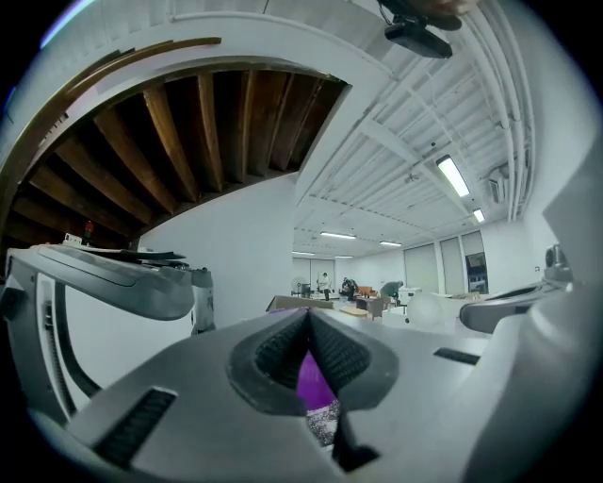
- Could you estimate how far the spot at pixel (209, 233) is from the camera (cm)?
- The depth is 129.9 cm.
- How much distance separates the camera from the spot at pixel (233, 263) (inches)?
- The camera is 53.8 in from the spot at pixel (233, 263).
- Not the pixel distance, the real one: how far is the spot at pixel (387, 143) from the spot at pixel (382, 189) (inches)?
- The distance is about 46.0 in.
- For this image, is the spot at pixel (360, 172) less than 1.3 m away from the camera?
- no
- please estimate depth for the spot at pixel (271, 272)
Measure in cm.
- Approximately 154.9 cm.
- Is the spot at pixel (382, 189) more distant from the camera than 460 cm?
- no
